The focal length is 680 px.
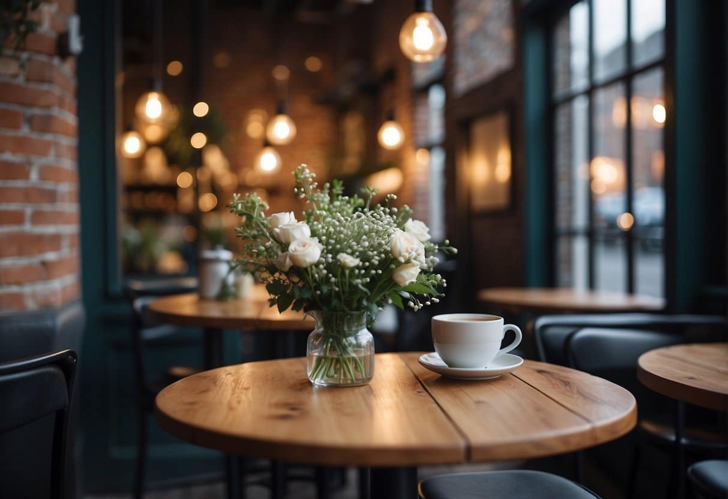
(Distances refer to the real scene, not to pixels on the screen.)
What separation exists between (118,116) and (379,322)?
5.41 feet

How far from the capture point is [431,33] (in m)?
2.62

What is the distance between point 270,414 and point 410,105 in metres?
5.37

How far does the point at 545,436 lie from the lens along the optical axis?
94cm

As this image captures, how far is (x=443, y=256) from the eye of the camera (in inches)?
199

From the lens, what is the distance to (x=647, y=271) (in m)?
3.16

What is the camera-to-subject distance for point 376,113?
729 centimetres

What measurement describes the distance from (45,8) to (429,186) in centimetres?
421

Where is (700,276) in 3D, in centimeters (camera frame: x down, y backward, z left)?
(11, -269, -134)

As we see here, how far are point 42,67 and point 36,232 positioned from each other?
540mm

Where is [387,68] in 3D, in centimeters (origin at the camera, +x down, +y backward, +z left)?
(-178, -663, -23)

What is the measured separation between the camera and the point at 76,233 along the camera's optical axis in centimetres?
266

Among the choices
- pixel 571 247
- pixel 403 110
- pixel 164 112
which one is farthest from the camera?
pixel 164 112

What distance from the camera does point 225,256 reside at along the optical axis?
2.61 m

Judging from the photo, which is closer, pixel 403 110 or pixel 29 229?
pixel 29 229

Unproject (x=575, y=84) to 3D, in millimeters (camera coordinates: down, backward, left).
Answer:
(-944, -3857, -1206)

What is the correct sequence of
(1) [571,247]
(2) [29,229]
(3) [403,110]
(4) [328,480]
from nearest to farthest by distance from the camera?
(2) [29,229]
(4) [328,480]
(1) [571,247]
(3) [403,110]

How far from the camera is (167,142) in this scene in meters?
7.92

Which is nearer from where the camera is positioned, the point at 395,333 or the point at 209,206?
the point at 395,333

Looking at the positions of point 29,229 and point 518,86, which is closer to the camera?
point 29,229

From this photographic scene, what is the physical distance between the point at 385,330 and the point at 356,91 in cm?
436

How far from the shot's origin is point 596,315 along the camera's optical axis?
7.10 ft

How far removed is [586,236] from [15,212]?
2850 mm
